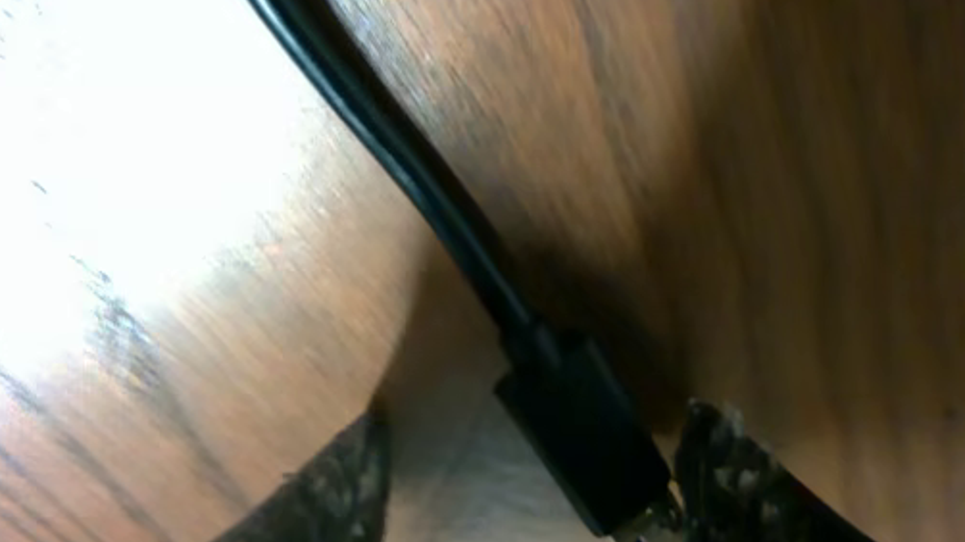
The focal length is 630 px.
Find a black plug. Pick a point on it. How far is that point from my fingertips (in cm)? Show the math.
Where the fingertips would meet: pixel (521, 474), depth ≈ 9.5 cm
Black plug: pixel (560, 391), depth ≈ 8.0 cm
Forward = object depth - fingertip depth = 8.0 - 9.5 = -1.5 cm
Right of the fingertips ≈ 0.5 cm
Down from the fingertips ≈ -1.6 cm
Straight-line distance = sqrt(forward^2 + right^2 + down^2) = sqrt((-1.5)^2 + 0.5^2 + (-1.6)^2) = 2.2 cm
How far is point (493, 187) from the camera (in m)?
0.08
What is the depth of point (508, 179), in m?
0.08
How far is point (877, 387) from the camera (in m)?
0.10
